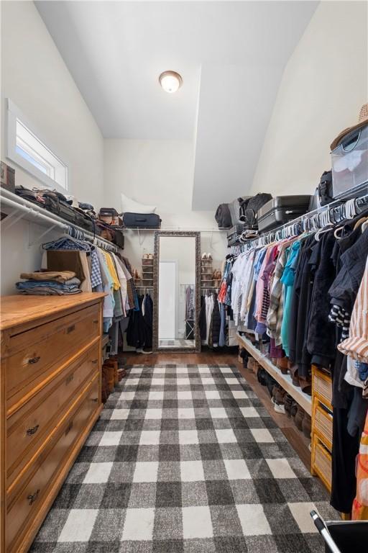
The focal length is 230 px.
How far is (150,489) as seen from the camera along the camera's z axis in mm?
1205

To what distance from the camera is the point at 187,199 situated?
12.2 ft

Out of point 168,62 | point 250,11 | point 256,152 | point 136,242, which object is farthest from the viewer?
point 136,242

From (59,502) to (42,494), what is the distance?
0.20 metres

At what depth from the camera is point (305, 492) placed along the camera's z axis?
3.95 feet

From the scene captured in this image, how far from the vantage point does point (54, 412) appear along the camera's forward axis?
110 centimetres

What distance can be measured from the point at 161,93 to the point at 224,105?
764 millimetres

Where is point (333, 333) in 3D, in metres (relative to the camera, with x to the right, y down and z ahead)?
(0.68, 0.26, 1.02)

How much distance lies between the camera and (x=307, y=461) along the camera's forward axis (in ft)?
4.58

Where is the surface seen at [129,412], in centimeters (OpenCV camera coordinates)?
(-46, 113, 188)

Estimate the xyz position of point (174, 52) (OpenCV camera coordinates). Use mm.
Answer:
(-95, -2176, 2205)

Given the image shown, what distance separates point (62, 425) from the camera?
1.17 metres

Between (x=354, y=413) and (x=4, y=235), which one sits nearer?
(x=354, y=413)

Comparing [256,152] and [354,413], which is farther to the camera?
[256,152]

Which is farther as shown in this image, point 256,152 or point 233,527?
point 256,152

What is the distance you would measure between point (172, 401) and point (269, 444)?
2.81ft

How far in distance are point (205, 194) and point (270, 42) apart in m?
1.73

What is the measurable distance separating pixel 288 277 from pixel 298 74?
6.83 ft

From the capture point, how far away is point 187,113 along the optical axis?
3.01 metres

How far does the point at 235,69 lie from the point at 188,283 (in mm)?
2594

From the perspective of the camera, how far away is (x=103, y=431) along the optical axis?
165 cm

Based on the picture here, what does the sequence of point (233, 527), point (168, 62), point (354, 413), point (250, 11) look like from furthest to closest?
point (168, 62), point (250, 11), point (233, 527), point (354, 413)

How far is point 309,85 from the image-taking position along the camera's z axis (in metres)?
1.95
